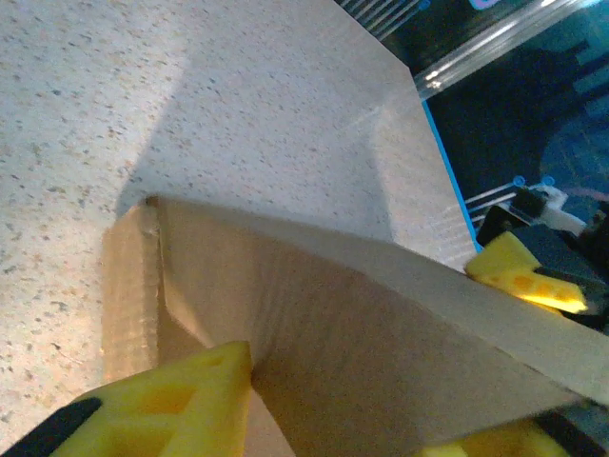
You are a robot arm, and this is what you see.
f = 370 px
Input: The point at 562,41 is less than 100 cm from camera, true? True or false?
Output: True.
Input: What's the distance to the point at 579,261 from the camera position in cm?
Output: Approx. 21.8 cm.
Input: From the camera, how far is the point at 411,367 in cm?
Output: Approx. 6.2 cm.
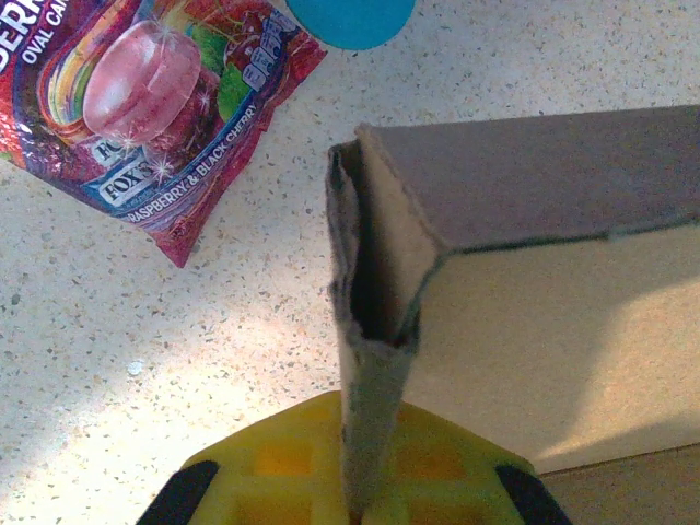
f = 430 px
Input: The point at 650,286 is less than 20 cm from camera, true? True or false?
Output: True.
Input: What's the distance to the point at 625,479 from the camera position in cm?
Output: Approx. 16.3 cm.
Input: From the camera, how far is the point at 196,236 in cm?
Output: Approx. 21.2 cm.
